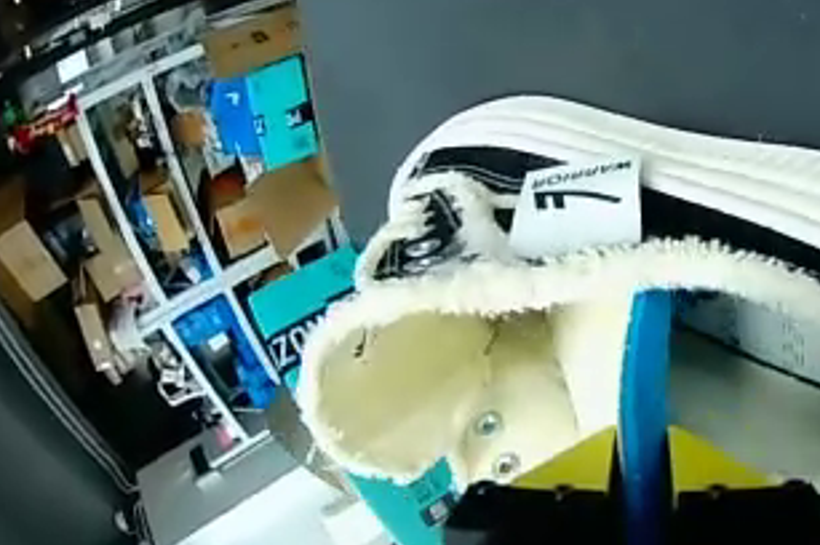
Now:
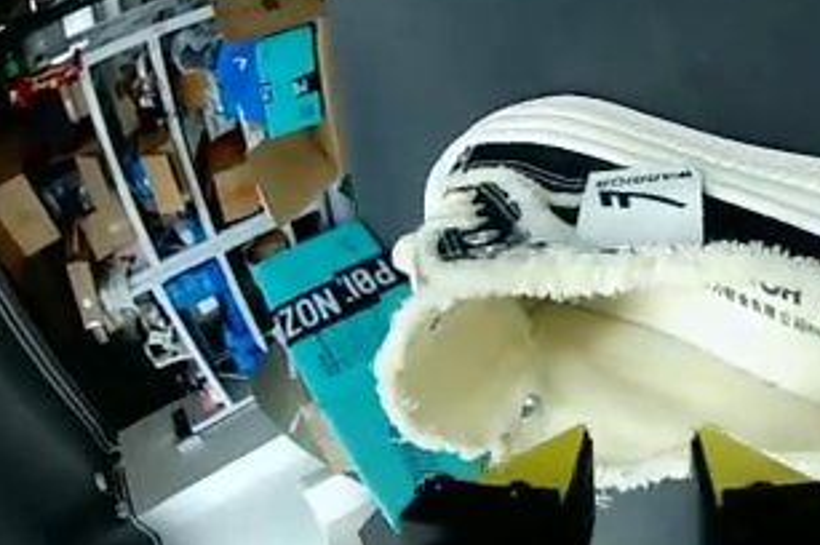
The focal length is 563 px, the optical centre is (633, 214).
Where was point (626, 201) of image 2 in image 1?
[561, 201]
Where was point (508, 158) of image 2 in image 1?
[459, 162]
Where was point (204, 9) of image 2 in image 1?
[195, 47]
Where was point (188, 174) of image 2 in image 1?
[190, 212]
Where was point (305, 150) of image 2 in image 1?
[304, 181]
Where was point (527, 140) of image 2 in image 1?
[478, 142]
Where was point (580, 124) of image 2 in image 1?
[531, 122]
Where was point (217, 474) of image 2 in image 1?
[238, 508]
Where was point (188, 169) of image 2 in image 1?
[190, 207]
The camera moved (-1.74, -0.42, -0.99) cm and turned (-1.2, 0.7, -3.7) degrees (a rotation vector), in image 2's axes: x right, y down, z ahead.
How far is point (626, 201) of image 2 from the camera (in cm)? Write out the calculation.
Match in image 1: (561, 201)
Lens distortion: small
Corrected for the turn = (561, 201) rotated by (1.2, -0.7, 3.7) degrees = (555, 184)
Parallax in x = 555 - 626 = -71 px
Pixels from centre = 555 - 633 = -78 px
Depth = (focal length * move right - pixels from centre * move ahead) / parallax = (563 * (-1.74) - (-78) * (-0.99)) / (-71) = (-979.62 - 77.22) / (-71) = -1056.84 / (-71) = 14.9 cm
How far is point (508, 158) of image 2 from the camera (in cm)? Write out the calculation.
Match in image 1: (459, 162)
Lens distortion: small
Corrected for the turn = (459, 162) rotated by (1.2, -0.7, 3.7) degrees = (455, 138)
Parallax in x = 455 - 508 = -53 px
Pixels from centre = 455 - 633 = -178 px
Depth = (focal length * move right - pixels from centre * move ahead) / parallax = (563 * (-1.74) - (-178) * (-0.99)) / (-53) = (-979.62 - 176.22) / (-53) = -1155.84 / (-53) = 21.8 cm
